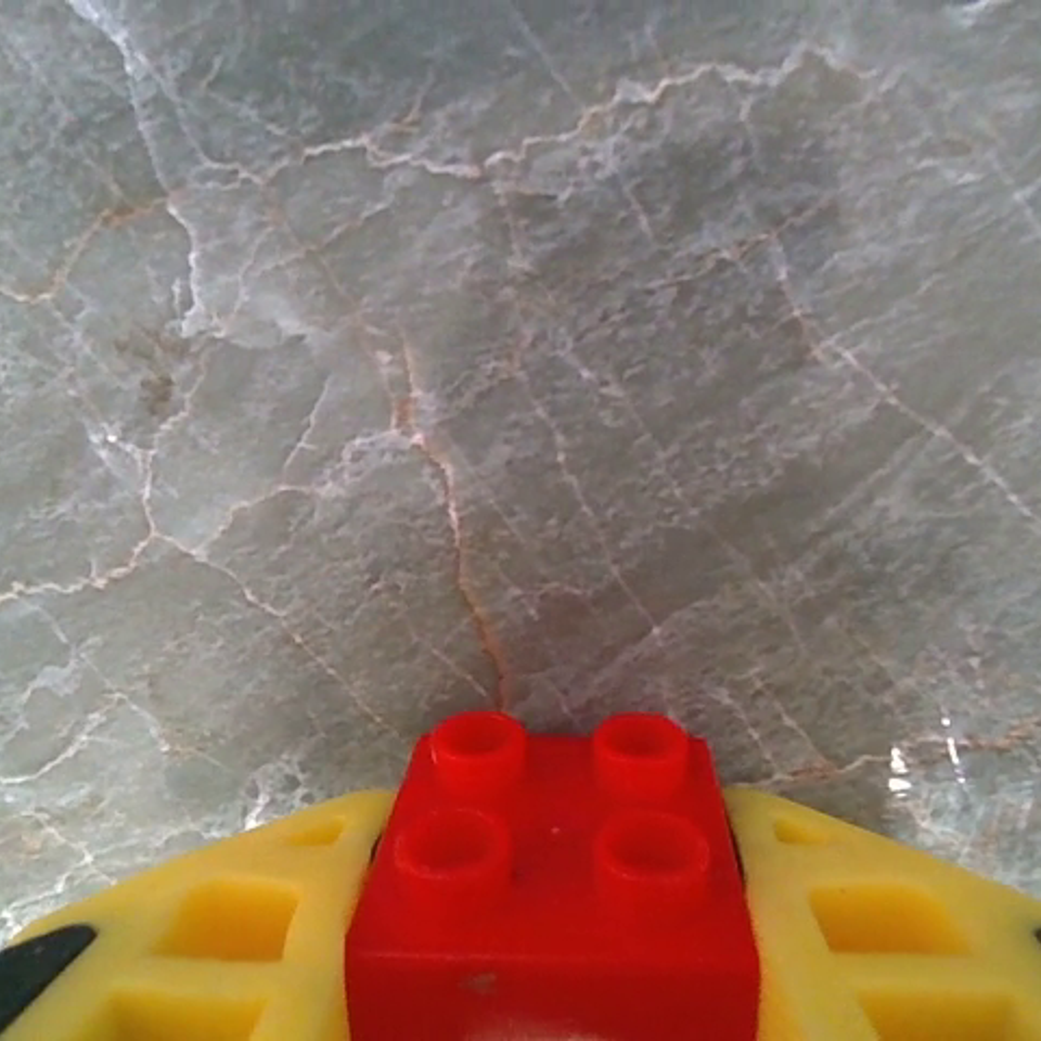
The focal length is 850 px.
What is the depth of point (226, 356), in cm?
8.6
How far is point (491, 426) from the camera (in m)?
0.09
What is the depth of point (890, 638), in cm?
8.6
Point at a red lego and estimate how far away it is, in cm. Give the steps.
Position in the image: (547, 866)
Edges: (369, 876), (740, 876)
Size in the image = 740 - 369 = 371 px
Real size ≈ 3.1 cm
Distance from the camera = focal length × real size / size in the image = 850 × 3.1 / 371 = 7.1 cm
